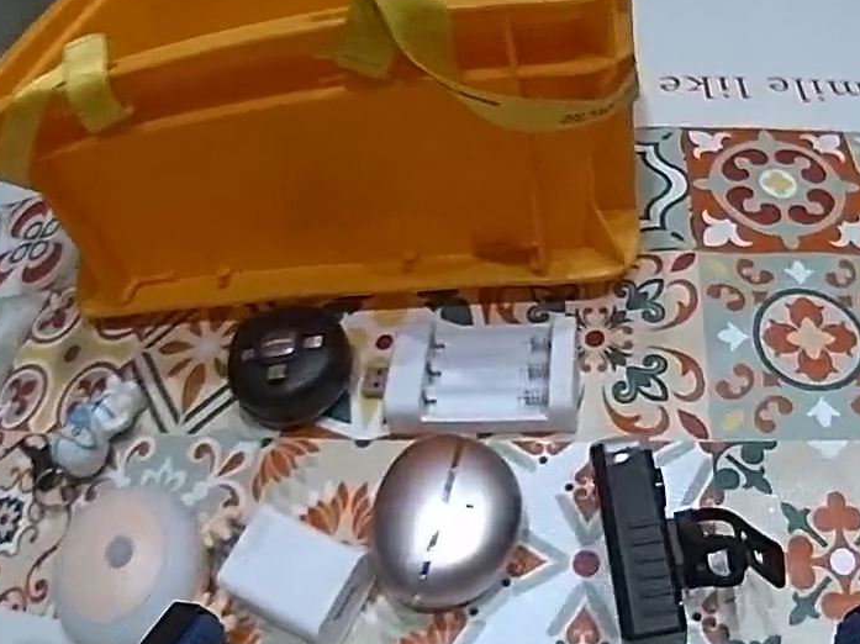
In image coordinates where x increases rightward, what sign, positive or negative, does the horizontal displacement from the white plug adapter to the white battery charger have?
positive
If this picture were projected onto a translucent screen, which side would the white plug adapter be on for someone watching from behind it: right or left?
right
